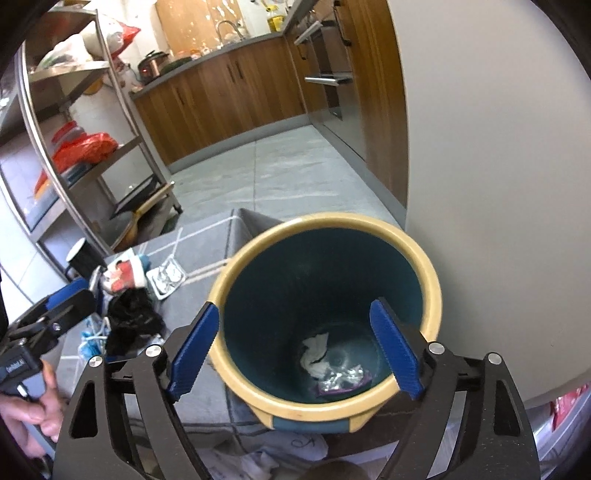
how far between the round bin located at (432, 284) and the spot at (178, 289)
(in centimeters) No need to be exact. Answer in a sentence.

In the real scene, the round bin located at (432, 284) and the spot at (178, 289) are separated by 35 centimeters, point to point.

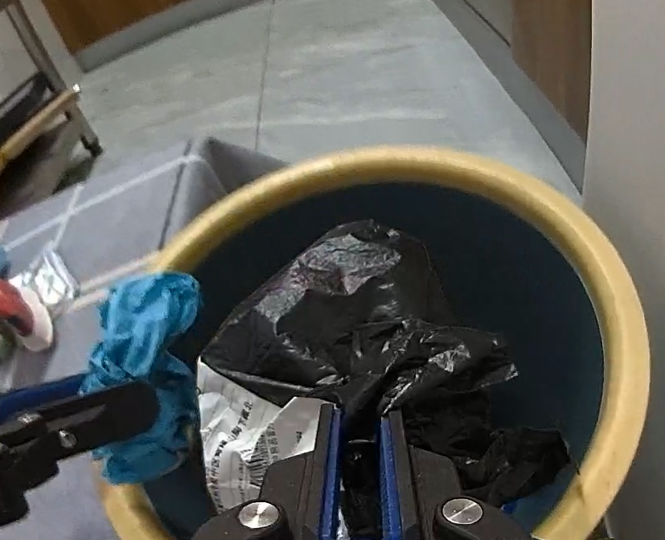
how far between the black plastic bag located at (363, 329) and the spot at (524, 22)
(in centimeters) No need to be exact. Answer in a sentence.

In the real scene, the black plastic bag located at (363, 329) and the spot at (524, 22) are separated by 56 centimeters, point to point.

